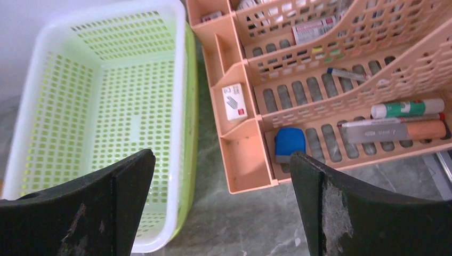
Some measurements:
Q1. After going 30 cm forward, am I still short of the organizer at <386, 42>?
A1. No

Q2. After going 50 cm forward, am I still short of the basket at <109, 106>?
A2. No

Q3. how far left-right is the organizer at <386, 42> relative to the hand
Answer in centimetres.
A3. right: 23.2

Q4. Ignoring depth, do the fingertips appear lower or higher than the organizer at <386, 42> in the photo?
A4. Lower

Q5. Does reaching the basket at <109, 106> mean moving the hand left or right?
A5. left

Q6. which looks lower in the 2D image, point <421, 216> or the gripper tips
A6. Point <421, 216>

